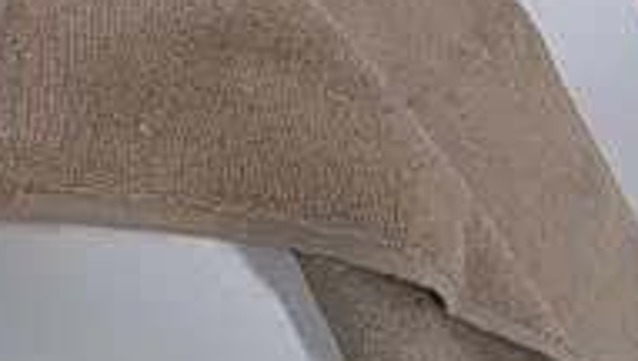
distance from camera to the spot at pixel [489, 68]?
Answer: 33.8 cm
Check which of the spot at pixel [486, 329] and the spot at pixel [11, 115] is farther from the camera.
Answer: The spot at pixel [486, 329]
Can you tell how far the spot at pixel [429, 345] is from the camera?
Answer: 27.7 cm
The spot at pixel [198, 272]: less than 9 cm from camera? True or false?
Answer: False
From the camera's point of view, which is nearer: the spot at pixel [208, 165] or the spot at pixel [71, 178]?
Answer: The spot at pixel [71, 178]
If I drew a straight line from the spot at pixel [486, 329] to the spot at pixel [11, 115], how long would it be?
Answer: 19.8 cm
